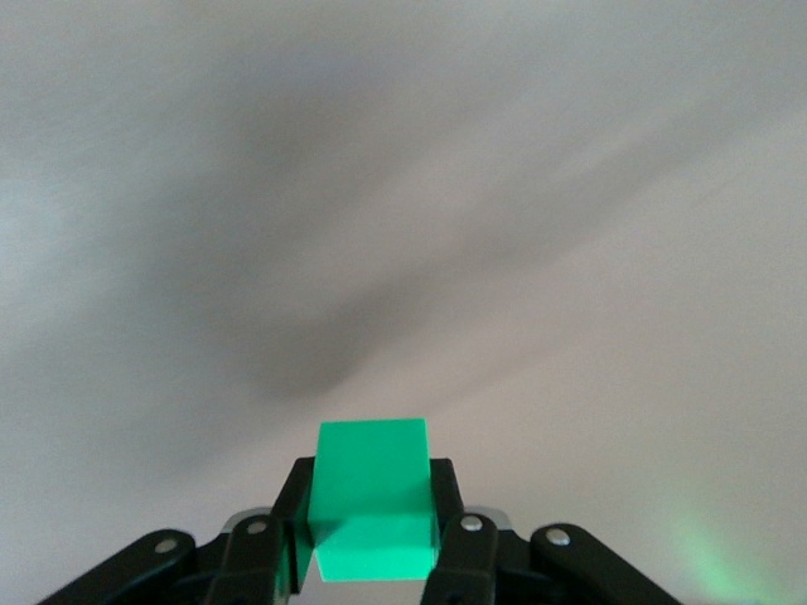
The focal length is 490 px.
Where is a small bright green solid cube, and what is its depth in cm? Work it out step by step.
Position in the image: (373, 501)
Endpoints: (368, 420), (375, 580)
Span in pixels = √((375 − 368)² + (580 − 420)²) = 160 px
Actual span ≈ 4.7 cm
Distance from the camera = focal length × actual span / span in pixels = 490 × 4.7 / 160 = 14.4 cm
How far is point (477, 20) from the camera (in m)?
0.177
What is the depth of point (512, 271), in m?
0.244
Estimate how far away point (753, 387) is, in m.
0.313
